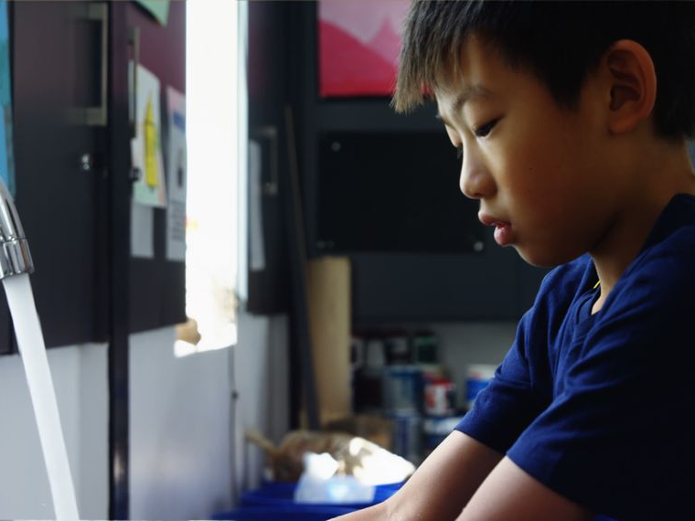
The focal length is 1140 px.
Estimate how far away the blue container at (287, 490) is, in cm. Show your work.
Edges: (244, 495), (394, 493)
Physical span ≈ 36.0 cm
Span in the image = √((394 − 244)² + (495 − 493)²) = 150 px
Depth = focal length × physical span ÷ span in the image = 1140 × 36.0 ÷ 150 = 273.6 cm
